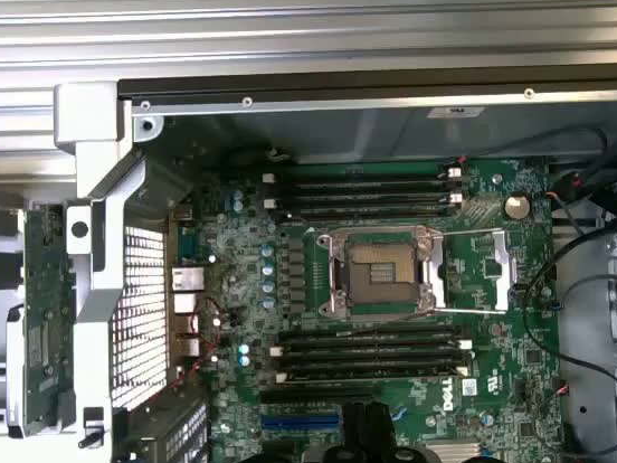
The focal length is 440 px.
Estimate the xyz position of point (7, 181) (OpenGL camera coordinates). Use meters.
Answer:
(-0.267, 0.044, -0.399)

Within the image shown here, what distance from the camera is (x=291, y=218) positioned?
36.1 centimetres

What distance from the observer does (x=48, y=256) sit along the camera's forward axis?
1.070ft

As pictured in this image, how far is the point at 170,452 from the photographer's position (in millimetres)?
265

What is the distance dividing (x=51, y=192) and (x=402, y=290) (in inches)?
12.34

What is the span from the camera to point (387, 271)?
0.354 m

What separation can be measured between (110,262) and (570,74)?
248 millimetres

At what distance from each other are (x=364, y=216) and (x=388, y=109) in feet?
0.484

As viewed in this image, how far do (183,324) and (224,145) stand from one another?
14.0 centimetres

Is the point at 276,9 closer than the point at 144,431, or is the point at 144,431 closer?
the point at 144,431

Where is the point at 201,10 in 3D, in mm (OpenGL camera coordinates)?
(-96, 199, -407)

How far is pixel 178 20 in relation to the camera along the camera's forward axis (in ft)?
1.333

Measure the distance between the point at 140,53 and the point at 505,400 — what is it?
1.421ft

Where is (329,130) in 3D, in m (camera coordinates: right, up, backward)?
(0.013, 0.061, -0.268)

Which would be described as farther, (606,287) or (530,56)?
(530,56)

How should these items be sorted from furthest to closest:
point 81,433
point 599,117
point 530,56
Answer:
point 530,56, point 599,117, point 81,433

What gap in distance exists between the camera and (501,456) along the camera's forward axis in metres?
0.338

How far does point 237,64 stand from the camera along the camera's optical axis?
399 mm

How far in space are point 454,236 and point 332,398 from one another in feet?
0.539

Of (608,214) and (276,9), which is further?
(276,9)

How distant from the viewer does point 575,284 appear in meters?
0.354

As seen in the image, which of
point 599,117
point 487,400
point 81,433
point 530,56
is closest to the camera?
point 81,433

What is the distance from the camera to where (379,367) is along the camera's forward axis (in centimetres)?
34.6
